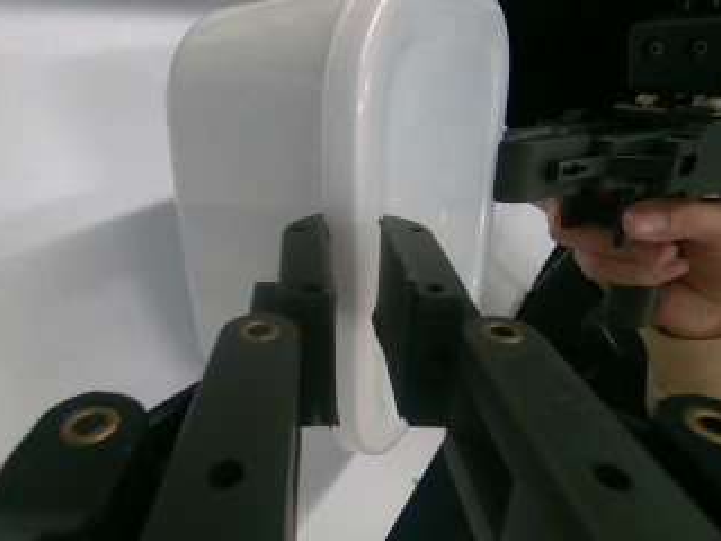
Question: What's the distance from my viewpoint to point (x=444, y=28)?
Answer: 15.3 centimeters

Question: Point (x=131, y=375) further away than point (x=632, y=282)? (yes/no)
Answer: no

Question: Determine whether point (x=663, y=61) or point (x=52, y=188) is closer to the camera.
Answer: point (x=52, y=188)

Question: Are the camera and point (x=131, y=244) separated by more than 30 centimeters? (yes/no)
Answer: no

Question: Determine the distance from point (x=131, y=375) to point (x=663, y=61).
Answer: 26.9 centimeters

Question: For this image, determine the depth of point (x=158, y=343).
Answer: 16.1 centimeters

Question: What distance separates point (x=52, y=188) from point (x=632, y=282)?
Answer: 26.9 centimeters

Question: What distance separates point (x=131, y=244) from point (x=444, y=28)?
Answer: 12.7 centimeters

